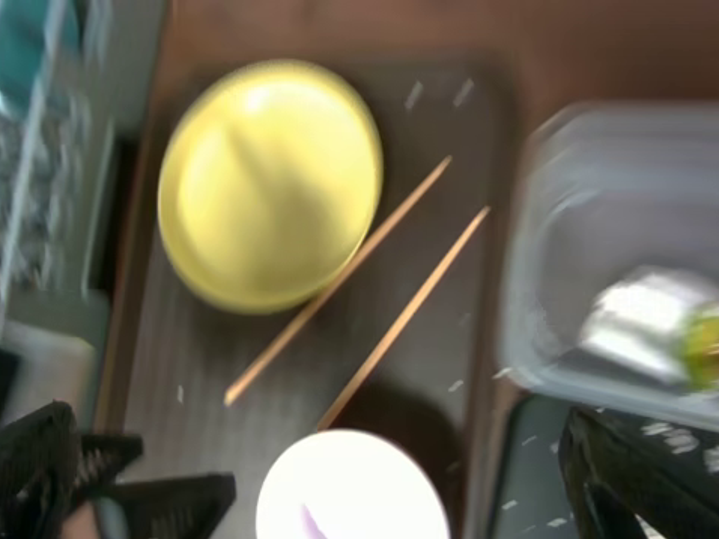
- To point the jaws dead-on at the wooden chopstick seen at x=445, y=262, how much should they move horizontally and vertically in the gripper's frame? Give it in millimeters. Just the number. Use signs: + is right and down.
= 90, 65
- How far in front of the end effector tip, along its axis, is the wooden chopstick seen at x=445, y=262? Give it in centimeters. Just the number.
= 23.7
